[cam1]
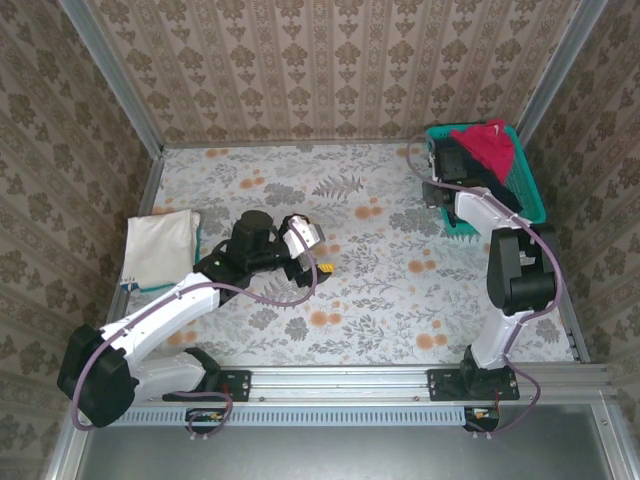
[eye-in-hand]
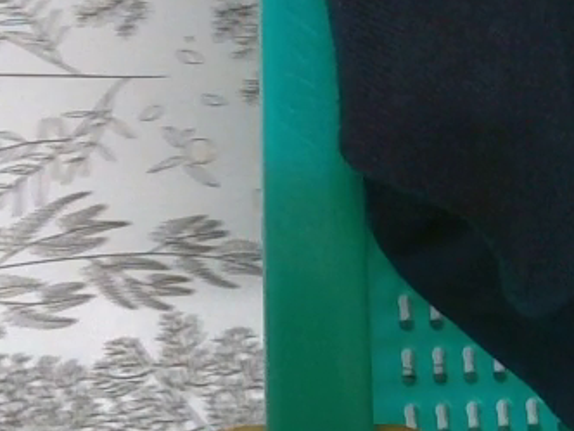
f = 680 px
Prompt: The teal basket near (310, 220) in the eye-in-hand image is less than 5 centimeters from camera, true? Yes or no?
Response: no

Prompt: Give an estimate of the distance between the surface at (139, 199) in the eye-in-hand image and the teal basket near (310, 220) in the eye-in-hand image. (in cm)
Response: 11.6

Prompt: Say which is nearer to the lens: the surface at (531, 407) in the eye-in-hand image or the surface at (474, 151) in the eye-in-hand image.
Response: surface at (474, 151) in the eye-in-hand image

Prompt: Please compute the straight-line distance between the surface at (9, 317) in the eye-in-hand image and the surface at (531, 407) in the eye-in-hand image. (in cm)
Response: 14.0

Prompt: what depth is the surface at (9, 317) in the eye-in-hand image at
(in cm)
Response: 18.0

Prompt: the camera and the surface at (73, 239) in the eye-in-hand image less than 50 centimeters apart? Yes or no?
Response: yes

